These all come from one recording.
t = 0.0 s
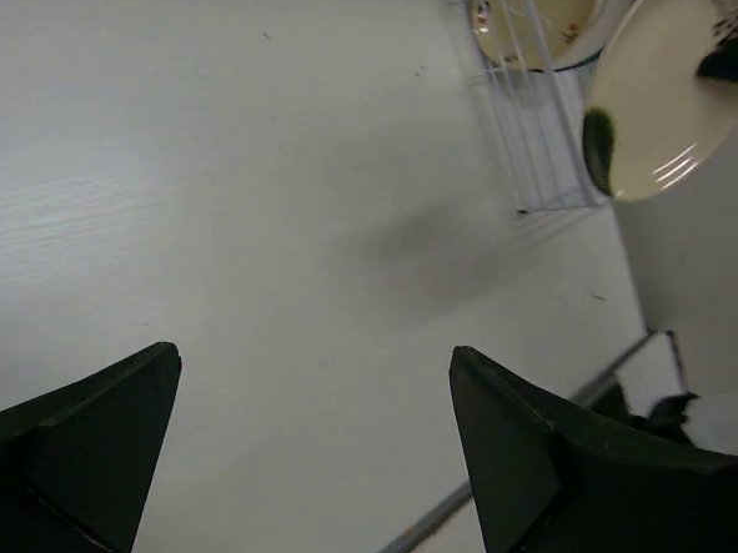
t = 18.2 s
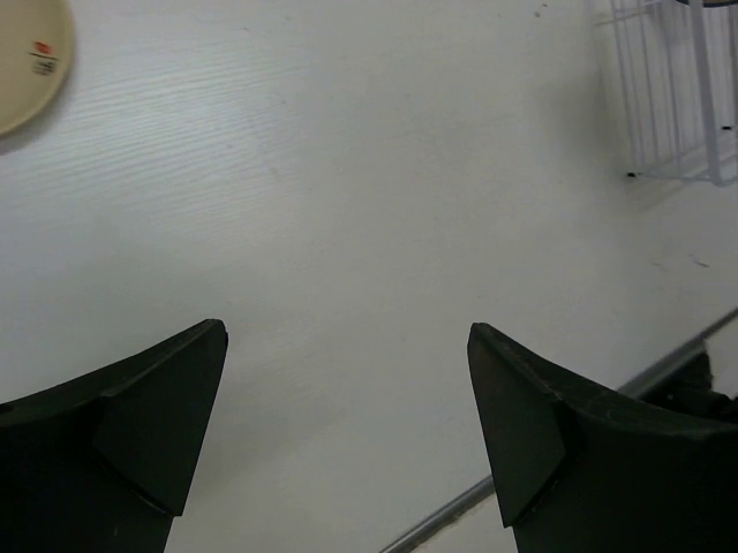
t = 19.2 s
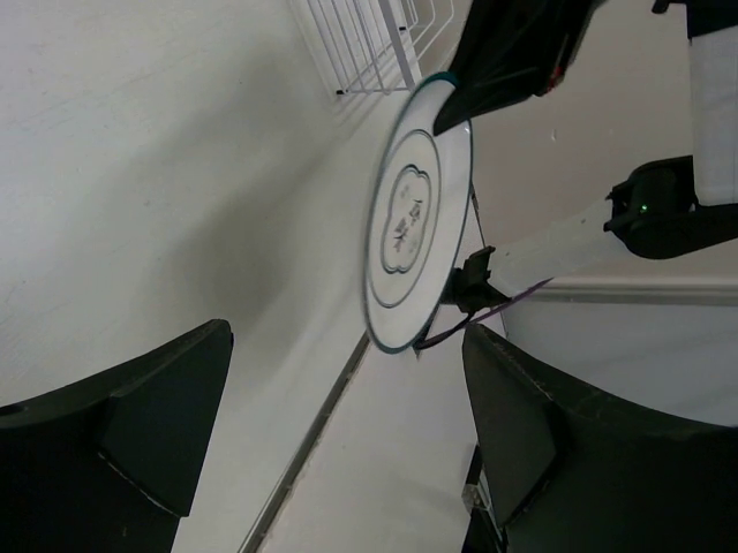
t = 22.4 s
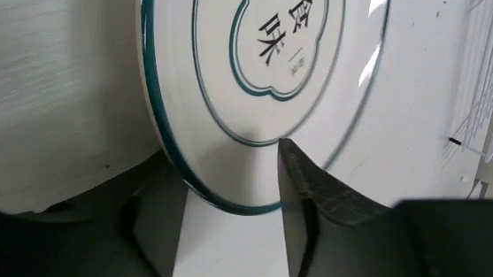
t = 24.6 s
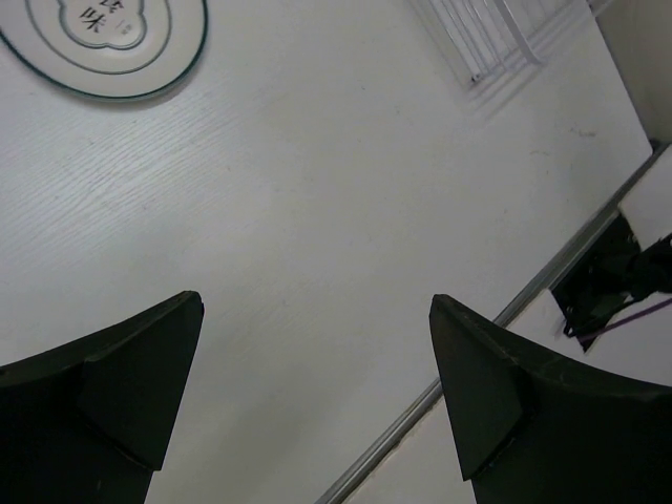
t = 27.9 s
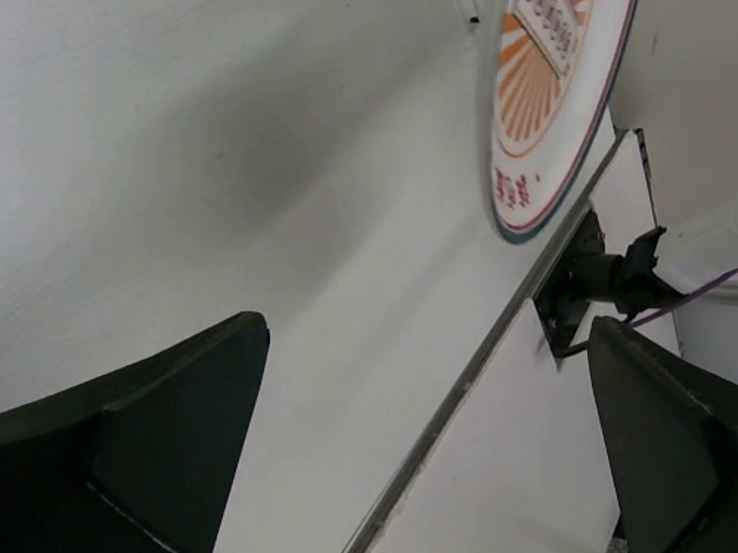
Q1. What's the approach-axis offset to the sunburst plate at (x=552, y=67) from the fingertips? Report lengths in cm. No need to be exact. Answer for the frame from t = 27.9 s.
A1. 13 cm

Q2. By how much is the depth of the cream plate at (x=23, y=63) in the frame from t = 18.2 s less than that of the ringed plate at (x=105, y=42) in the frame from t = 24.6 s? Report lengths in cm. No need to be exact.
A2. 10 cm

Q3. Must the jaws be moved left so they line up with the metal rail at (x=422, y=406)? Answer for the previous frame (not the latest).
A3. Nope

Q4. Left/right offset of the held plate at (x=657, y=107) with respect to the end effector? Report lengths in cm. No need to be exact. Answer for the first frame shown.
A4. Right by 23 cm

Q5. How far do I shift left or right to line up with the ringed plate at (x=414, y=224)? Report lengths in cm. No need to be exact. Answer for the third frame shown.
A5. Right by 4 cm

